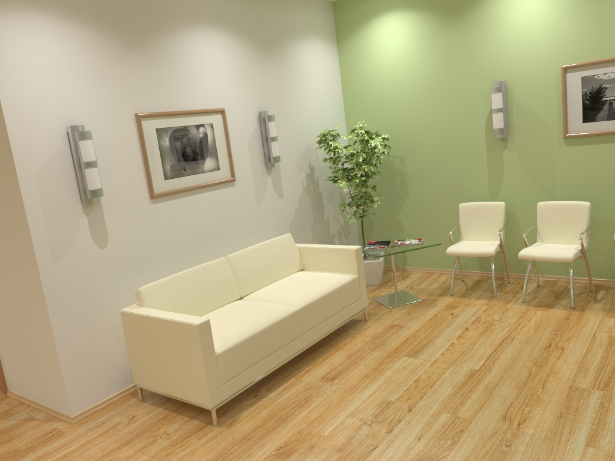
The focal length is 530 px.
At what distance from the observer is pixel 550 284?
5.54 metres

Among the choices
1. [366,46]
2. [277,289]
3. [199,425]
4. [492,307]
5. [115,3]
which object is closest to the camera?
[199,425]

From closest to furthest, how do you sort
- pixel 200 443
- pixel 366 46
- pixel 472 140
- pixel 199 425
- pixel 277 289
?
pixel 200 443 < pixel 199 425 < pixel 277 289 < pixel 472 140 < pixel 366 46

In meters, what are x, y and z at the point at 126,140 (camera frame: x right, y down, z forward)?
(-1.43, -0.72, 4.22)

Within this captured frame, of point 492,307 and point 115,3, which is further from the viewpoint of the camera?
point 492,307

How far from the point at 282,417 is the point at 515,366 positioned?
1741 millimetres

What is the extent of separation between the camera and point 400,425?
131 inches

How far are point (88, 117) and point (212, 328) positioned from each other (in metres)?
1.82

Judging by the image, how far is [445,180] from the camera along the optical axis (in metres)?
6.10

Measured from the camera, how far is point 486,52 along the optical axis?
5.52 meters

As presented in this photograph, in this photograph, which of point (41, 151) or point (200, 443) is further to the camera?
point (41, 151)

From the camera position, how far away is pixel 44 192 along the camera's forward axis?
3704 mm

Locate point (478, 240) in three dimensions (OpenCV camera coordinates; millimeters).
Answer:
(1849, 107, 5765)

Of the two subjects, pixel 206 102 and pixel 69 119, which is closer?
pixel 69 119

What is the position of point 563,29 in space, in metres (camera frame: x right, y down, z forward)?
(2.43, -1.92, 5.06)

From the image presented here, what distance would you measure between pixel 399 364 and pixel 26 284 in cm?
284

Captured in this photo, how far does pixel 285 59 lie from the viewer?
227 inches

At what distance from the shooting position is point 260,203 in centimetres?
547

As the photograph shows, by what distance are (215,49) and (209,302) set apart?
235 centimetres

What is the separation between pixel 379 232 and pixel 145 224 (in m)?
3.30

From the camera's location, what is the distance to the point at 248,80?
531cm

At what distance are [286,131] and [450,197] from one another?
202 centimetres

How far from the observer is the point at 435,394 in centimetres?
366
